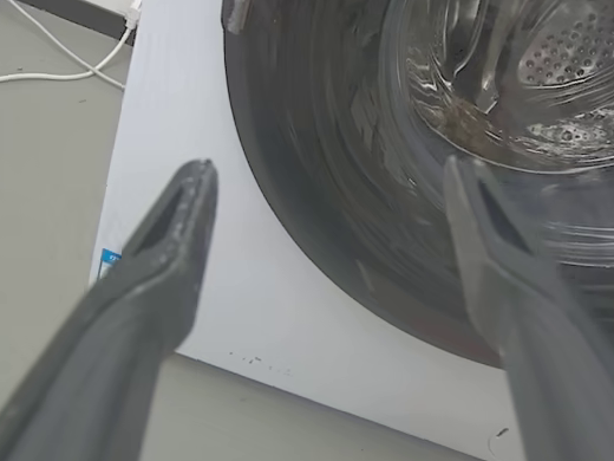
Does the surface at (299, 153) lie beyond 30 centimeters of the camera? Yes
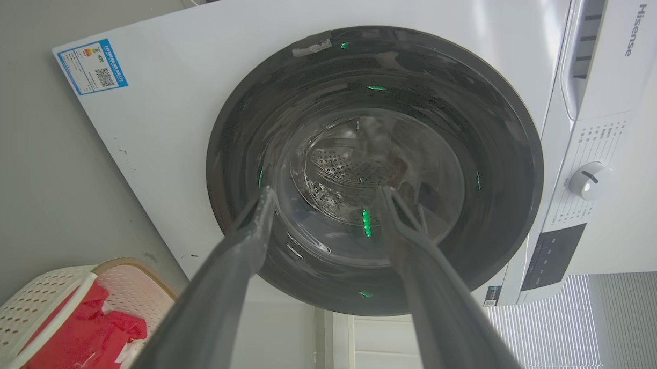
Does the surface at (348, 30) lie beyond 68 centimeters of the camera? No
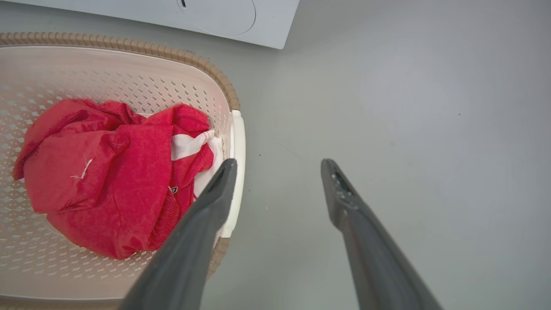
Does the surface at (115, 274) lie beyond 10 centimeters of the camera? Yes
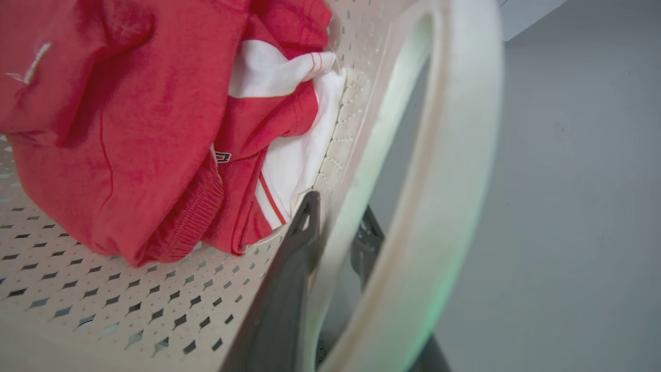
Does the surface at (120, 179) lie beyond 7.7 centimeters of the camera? Yes
